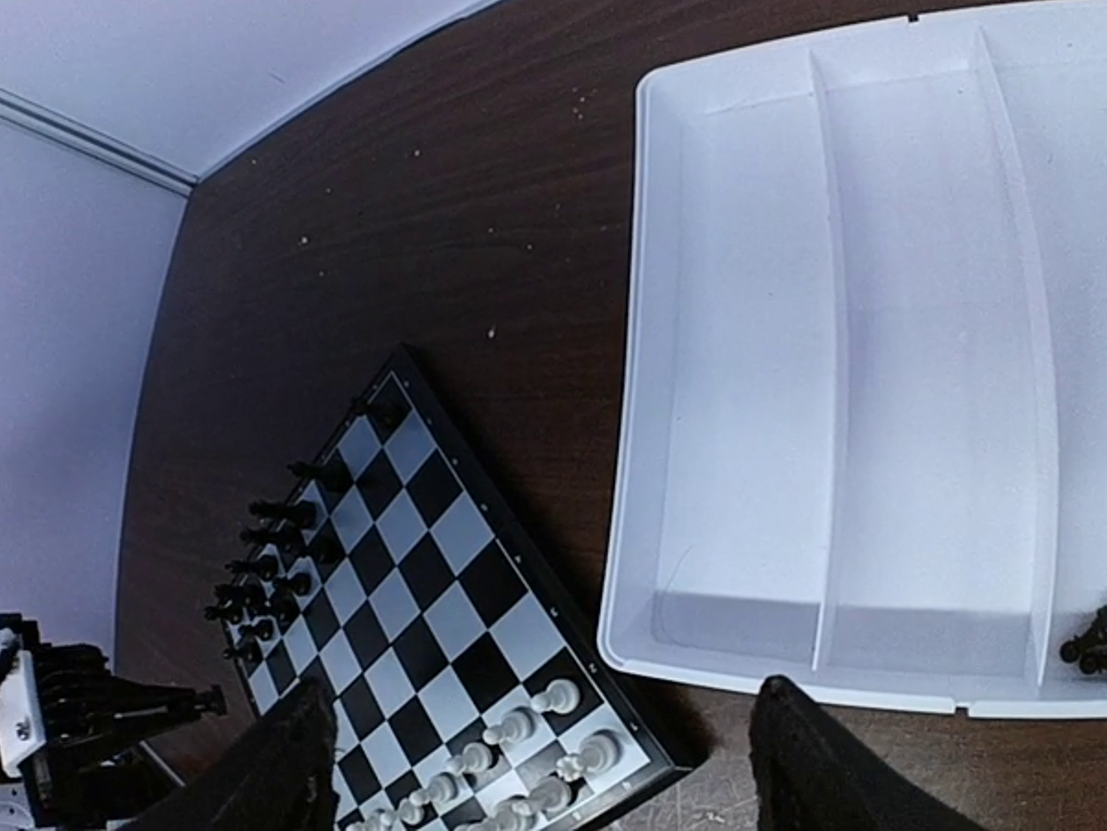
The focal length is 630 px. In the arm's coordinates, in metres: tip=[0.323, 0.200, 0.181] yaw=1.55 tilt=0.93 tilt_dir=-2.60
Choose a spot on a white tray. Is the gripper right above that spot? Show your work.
White tray: pixel (866, 485)
Going straight down, the gripper lands at: (791, 630)
Error right in the picture: about 0.035 m
Error up in the picture: about 0.054 m
Picture right, in the arm's axes = (cos(yaw), sin(yaw)) = (cos(1.55), sin(1.55)) = (0.021, 1.000)
Picture up, in the arm's axes = (-sin(yaw), cos(yaw)) = (-1.000, 0.021)
Move = error right * picture right + error up * picture up = 0.035 * (0.021, 1.000) + 0.054 * (-1.000, 0.021) = (-0.053, 0.036) m
Target = tip + move = (0.323, 0.200) + (-0.053, 0.036) = (0.270, 0.236) m
Distance to move = sqrt((-0.053)^2 + 0.036^2) = 0.064 m
Lined up (within 0.02 m)? 0.064 >= 0.02, so no
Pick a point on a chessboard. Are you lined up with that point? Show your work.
Chessboard: pixel (391, 583)
Going straight down, the gripper lands at: (791, 630)
Error right in the picture: about -0.211 m
Error up in the picture: about 0.027 m
Picture right, in the arm's axes = (cos(yaw), sin(yaw)) = (cos(1.55), sin(1.55)) = (0.021, 1.000)
Picture up, in the arm's axes = (-sin(yaw), cos(yaw)) = (-1.000, 0.021)
Move = error right * picture right + error up * picture up = -0.211 * (0.021, 1.000) + 0.027 * (-1.000, 0.021) = (-0.031, -0.210) m
Target = tip + move = (0.323, 0.200) + (-0.031, -0.210) = (0.292, -0.010) m
Distance to move = sqrt((-0.031)^2 + (-0.210)^2) = 0.212 m
Lined up (within 0.02 m)? 0.212 >= 0.02, so no
